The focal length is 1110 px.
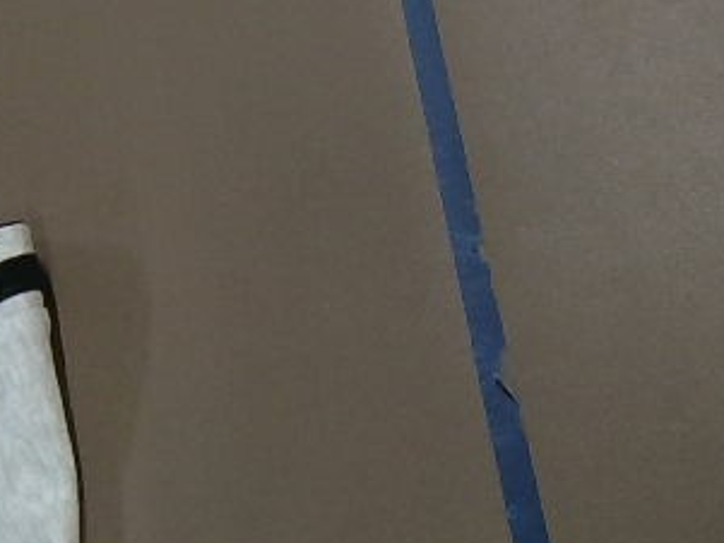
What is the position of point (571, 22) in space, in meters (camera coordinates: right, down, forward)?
(0.066, -0.078, 0.356)

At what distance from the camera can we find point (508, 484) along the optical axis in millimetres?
308

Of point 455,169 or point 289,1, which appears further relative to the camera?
point 289,1

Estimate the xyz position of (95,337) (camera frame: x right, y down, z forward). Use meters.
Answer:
(-0.087, 0.022, 0.370)

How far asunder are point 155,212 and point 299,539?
0.124 metres

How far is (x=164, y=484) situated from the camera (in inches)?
13.46

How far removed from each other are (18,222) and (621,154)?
0.640 feet

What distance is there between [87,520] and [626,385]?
0.560 ft

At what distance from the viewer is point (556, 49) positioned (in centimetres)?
35.4

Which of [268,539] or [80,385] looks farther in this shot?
[80,385]

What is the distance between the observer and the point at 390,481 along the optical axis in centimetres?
31.9

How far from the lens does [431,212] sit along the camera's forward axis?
346 millimetres

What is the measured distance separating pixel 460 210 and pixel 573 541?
0.108 m

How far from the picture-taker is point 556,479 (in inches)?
11.97

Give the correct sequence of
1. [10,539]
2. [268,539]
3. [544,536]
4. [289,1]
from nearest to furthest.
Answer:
[544,536] → [268,539] → [10,539] → [289,1]

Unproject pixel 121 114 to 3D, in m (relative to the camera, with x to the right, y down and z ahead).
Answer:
(-0.083, -0.054, 0.398)

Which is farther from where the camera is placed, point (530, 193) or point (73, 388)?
point (73, 388)

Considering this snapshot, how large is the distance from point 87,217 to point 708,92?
0.677 ft

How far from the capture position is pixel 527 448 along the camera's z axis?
31.0 cm

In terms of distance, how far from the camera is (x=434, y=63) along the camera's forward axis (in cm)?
36.6

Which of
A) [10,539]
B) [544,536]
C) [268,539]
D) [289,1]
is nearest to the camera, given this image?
[544,536]

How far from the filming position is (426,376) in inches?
12.89

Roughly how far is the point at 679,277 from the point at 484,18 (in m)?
0.110
